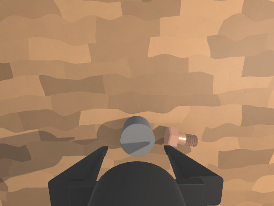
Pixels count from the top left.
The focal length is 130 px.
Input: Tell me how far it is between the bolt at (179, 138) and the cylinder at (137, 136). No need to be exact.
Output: Just about 7 centimeters.
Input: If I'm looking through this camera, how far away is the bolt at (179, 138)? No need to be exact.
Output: Depth: 21 centimeters.
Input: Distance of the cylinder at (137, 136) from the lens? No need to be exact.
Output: Roughly 19 centimeters.
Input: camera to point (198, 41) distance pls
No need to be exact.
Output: Its depth is about 21 centimeters.
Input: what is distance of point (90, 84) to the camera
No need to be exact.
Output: Around 22 centimeters.
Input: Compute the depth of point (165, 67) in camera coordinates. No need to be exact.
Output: 21 centimeters from the camera.
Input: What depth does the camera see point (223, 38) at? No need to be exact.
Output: The depth is 21 centimeters.
